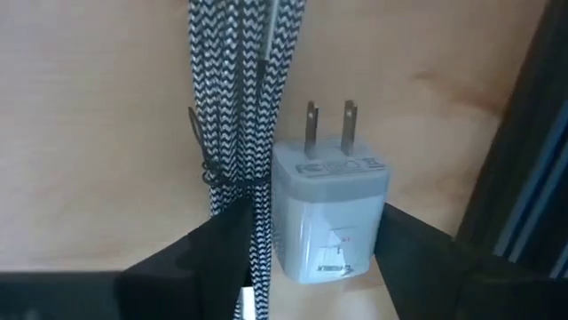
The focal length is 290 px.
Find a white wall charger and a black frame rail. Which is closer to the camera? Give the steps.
White wall charger: at (330, 213), depth ≈ 8.0 cm
Black frame rail: at (524, 160), depth ≈ 12.2 cm
Compare the depths: 8.0 < 12.2
Answer: white wall charger
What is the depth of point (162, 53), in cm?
7.5
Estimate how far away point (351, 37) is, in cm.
8.9
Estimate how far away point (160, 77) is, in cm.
7.7
